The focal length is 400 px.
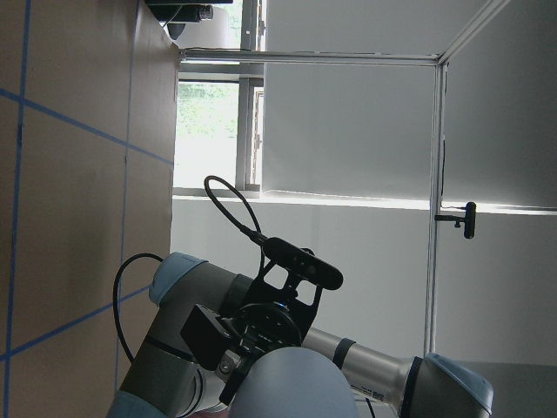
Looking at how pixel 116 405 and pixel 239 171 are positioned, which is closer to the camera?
pixel 116 405

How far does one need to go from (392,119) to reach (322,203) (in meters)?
0.672

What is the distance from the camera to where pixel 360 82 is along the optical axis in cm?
250.1

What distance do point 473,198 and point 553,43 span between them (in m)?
1.057

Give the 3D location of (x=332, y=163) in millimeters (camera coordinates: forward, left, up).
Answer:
(2537, -336, 298)

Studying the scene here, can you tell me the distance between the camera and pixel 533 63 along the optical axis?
2.450m

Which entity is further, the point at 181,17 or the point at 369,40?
the point at 369,40

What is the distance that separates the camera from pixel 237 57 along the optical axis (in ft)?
4.587

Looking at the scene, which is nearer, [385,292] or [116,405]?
[116,405]

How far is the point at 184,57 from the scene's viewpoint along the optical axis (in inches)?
55.69

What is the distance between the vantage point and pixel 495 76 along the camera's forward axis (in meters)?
2.462

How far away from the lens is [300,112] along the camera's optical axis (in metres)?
2.542

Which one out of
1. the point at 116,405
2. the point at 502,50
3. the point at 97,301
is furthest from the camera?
the point at 502,50

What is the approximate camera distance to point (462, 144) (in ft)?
8.147

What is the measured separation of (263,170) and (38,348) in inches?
77.56

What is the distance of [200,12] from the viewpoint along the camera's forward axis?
127.2 cm

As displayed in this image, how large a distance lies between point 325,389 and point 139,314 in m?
1.029

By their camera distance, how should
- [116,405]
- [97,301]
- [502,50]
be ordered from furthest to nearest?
[502,50], [97,301], [116,405]

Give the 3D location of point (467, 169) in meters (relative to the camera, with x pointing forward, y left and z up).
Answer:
(2.488, -1.165, 0.254)

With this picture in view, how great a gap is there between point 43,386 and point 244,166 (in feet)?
7.086

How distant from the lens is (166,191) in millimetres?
1347

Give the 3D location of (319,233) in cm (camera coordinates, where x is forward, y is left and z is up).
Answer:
(251.8, -25.7, -14.4)

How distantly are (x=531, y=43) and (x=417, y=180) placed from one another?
3.543ft
